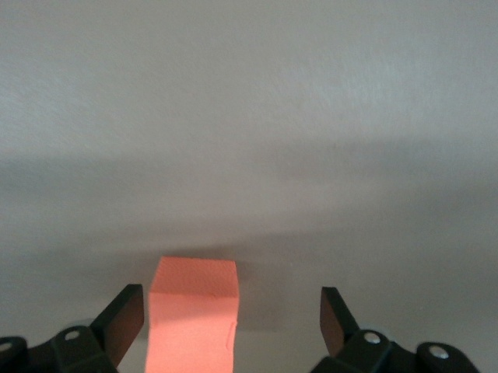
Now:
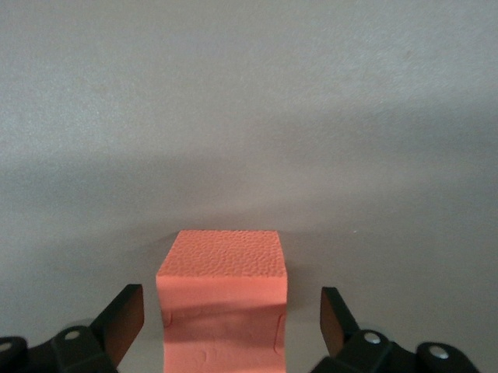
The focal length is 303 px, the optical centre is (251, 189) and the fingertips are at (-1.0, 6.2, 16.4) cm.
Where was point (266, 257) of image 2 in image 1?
[225, 282]
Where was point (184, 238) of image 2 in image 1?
[166, 263]
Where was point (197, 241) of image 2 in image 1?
[175, 265]
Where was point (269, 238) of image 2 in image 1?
[228, 266]
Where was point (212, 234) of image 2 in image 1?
[186, 260]
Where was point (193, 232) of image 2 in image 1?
[171, 258]
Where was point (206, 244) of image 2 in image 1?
[183, 268]
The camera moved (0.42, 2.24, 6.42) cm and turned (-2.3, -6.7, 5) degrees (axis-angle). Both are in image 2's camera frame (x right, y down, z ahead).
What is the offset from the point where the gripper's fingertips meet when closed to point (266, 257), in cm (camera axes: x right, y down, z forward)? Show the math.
Match in image 1: (225, 282)
Lens distortion: small
Without the rotation = (225, 282) rotated by (2.3, 6.7, -5) degrees = (268, 269)
Parallax in y = 269 - 257 = 12 px
Pixels from centre = 269 - 189 = 80 px
Depth = (focal length * move down - pixels from centre * move ahead) / parallax = (303 * 2.24 - 80 * 6.42) / 12 = (678.72 - 513.6) / 12 = 165.12 / 12 = 13.8 cm
Right of the camera = (x - centre x) * depth / focal length = (266 - 251) * 13.8 / 303 = 0.7 cm
Down from the camera = (y - centre y) * depth / focal length = (257 - 189) * 13.8 / 303 = 3.1 cm
Offset = (right, down, depth) - fingertips = (0.7, 3.1, 13.8) - (-1.0, 6.2, 16.4) = (1.7, -3.1, -2.6) cm
Between the fingers? no
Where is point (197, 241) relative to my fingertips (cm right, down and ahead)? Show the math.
Match in image 1: (175, 265)
Lens distortion: small
Without the rotation = (175, 265) rotated by (2.3, 6.7, -5) degrees = (218, 255)
Parallax in x = 218 - 197 = 21 px
Pixels from centre = 218 - 251 = -33 px
Depth = (focal length * move right - pixels from centre * move ahead) / parallax = (303 * 0.42 - (-33) * 6.42) / 21 = (127.26 - (-211.86)) / 21 = 339.12 / 21 = 16.1 cm
Right of the camera = (x - centre x) * depth / focal length = (197 - 251) * 16.1 / 303 = -2.9 cm
Down from the camera = (y - centre y) * depth / focal length = (241 - 189) * 16.1 / 303 = 2.8 cm
Offset = (right, down, depth) - fingertips = (-2.9, 2.8, 16.1) - (-1.0, 6.2, 16.4) = (-1.9, -3.4, -0.3) cm
Between the fingers? no
